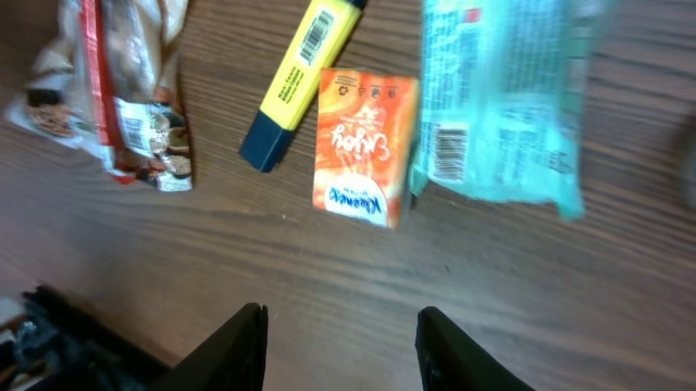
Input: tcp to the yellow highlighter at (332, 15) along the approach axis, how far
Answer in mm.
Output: 127 millimeters
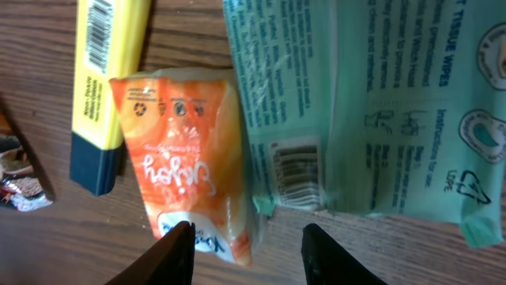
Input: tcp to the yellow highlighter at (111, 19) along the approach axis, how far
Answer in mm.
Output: 31 millimeters
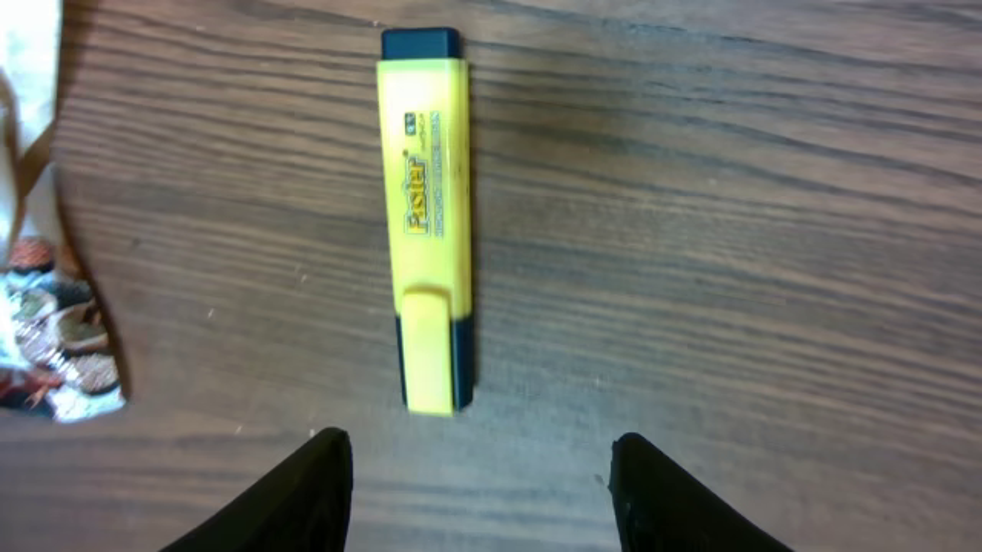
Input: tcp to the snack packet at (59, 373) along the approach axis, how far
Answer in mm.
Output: 83 millimeters
